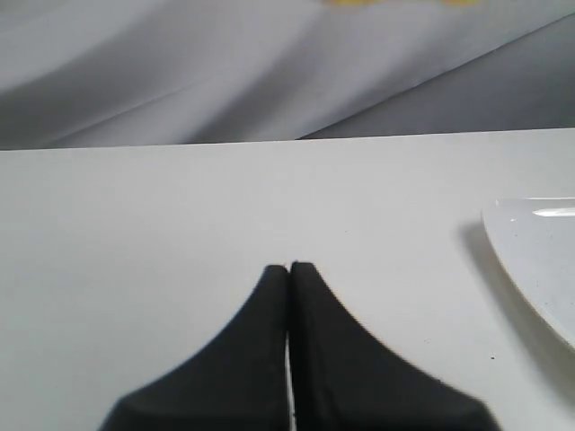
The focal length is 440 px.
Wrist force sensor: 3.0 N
Guess how far the surface at x=470, y=139 is from the lens. Give it in centimeters. Answer in a sentence.
Answer:
The picture puts the surface at x=470, y=139 at a depth of 61.5 cm.
If I'm looking through this camera, how far away is the plate located at x=539, y=260 (centimeters)? Answer in a sentence.
Answer:
The camera sees the plate located at x=539, y=260 at a depth of 39.7 cm.
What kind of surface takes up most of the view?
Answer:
A plain, pale flat tabletop.
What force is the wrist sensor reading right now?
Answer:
The wrist force sensor reads 3.0 N.
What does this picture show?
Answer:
It shows a nearly empty pale surface with a dark gripper-like shape in front, a partly visible white object on the right, and a grey background.
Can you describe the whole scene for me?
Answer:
A mostly bare, pale flat surface stretches across the view, with part of a white, rounded-cornered object at the right edge. A dark, pointed shape that looks like part of the gripper rises from the bottom centre. Behind the surface is a grey, softly shaded backdrop, with a blurry yellow patch at the very top.
How far does the surface at x=270, y=33 lie from the point of view of this shot (centimeters)? Answer in a sentence.
Answer:
Relative to the camera, the surface at x=270, y=33 sits at a depth of 72.1 cm.
